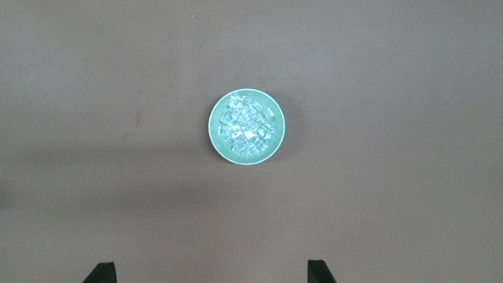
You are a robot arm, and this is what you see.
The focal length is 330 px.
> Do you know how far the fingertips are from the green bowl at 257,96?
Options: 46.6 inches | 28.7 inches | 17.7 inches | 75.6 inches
17.7 inches
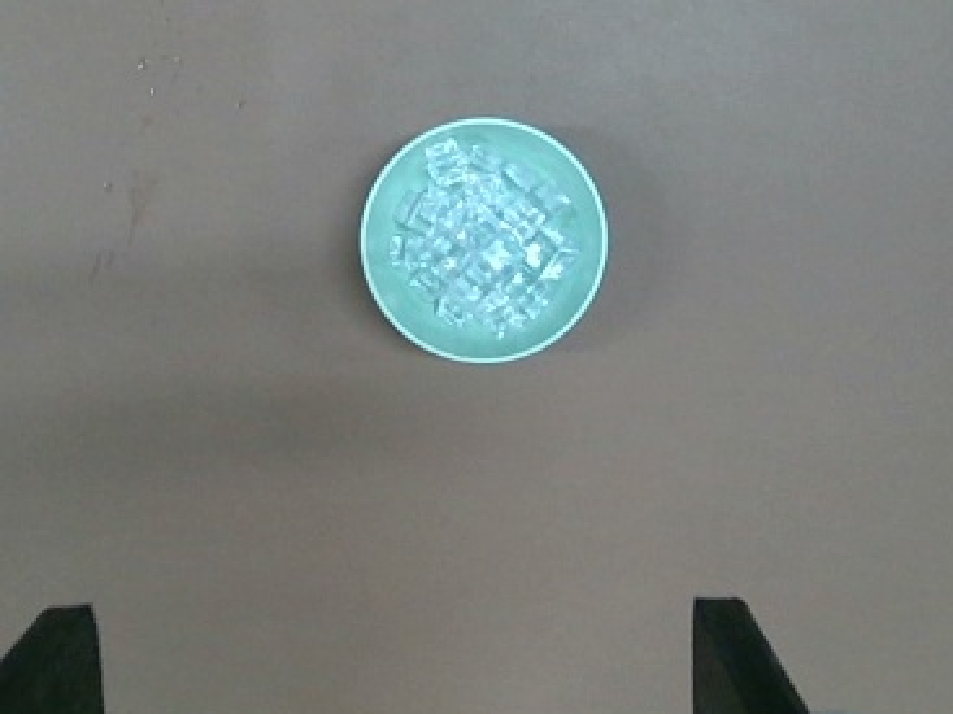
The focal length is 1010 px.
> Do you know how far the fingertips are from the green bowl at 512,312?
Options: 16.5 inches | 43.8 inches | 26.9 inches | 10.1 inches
16.5 inches
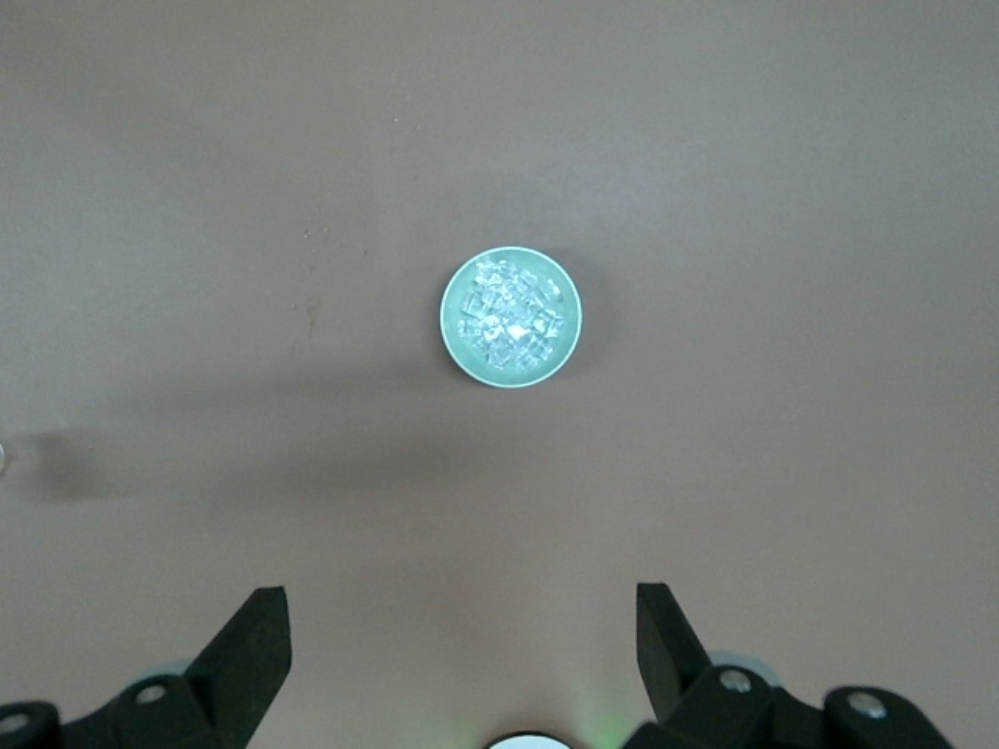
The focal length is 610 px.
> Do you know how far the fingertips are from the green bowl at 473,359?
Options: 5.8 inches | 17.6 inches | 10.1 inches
17.6 inches
